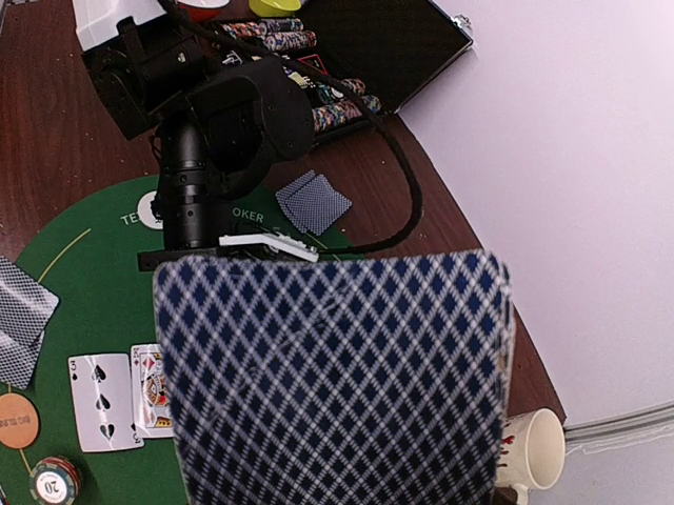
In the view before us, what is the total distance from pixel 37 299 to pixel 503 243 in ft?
2.263

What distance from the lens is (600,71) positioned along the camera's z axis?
15.84 inches

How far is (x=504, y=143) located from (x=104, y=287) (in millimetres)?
622

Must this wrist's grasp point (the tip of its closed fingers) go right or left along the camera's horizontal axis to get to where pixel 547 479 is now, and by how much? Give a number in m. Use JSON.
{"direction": "right", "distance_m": 0.227}

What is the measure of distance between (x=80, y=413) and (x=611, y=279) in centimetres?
72.3

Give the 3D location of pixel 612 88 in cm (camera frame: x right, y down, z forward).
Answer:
(41.5, -24.7, 39.9)

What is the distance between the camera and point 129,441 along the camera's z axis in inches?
9.28

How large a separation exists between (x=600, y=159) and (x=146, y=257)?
1.984ft

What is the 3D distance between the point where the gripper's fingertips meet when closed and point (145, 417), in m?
0.251

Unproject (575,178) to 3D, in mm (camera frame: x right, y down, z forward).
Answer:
(380, -116, 487)

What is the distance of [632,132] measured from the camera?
1.300 ft

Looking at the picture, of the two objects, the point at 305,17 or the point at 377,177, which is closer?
the point at 377,177

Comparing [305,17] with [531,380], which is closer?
[531,380]

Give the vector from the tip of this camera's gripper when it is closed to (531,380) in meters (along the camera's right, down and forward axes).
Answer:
(0.340, 0.180, 0.460)

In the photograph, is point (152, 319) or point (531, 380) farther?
point (531, 380)

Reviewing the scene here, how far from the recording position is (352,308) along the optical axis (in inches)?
2.07

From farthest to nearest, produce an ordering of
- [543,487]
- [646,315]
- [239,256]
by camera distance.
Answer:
[646,315] → [543,487] → [239,256]

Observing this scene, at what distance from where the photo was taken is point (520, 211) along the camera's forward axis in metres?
0.575

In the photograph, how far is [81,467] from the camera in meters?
0.206

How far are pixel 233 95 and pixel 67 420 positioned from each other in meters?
0.295

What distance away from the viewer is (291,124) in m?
0.224

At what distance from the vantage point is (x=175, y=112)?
216mm

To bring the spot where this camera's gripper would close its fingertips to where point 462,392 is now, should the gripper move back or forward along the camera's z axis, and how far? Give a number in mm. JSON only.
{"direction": "back", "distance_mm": 41}

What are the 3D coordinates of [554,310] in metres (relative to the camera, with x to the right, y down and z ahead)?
(0.387, 0.111, 0.565)

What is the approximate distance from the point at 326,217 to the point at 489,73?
39.8cm

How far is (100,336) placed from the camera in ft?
0.876

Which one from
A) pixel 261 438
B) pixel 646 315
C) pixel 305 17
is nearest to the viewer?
pixel 261 438
